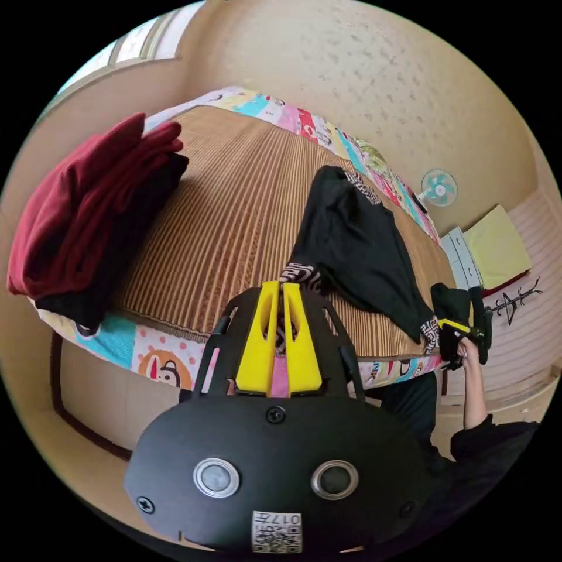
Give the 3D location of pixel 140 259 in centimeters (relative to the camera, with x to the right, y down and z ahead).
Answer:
(-24.1, -4.8, 21.5)

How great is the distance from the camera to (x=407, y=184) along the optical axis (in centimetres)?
131.4

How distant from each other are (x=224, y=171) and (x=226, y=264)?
0.273 m

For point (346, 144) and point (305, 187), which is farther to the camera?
point (346, 144)

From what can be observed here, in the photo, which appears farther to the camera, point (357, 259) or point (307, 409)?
point (357, 259)

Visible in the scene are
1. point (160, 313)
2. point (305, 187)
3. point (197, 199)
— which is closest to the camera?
point (160, 313)

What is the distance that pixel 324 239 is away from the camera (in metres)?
0.348

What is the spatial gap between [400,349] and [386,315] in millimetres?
113

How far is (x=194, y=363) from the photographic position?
202 millimetres

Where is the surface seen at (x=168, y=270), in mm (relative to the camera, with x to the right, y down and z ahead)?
(-186, -28, 232)

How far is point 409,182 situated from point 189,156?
207.2cm

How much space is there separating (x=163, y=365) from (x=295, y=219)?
389mm

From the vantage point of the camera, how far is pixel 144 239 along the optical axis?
227mm

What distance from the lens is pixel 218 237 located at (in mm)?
285

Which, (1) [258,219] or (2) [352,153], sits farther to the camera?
(2) [352,153]

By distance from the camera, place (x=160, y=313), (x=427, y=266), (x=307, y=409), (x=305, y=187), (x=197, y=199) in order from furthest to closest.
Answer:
(x=427, y=266), (x=305, y=187), (x=197, y=199), (x=160, y=313), (x=307, y=409)

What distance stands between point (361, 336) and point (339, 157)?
0.848 metres

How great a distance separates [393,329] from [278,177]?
54.3cm

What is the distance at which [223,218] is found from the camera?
30.2 cm

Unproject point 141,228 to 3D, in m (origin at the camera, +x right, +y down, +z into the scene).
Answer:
(-0.241, -0.100, 0.208)

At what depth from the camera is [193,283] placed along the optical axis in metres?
0.241

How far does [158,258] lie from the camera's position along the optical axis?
22.9 centimetres

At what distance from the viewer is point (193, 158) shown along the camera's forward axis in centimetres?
32.5
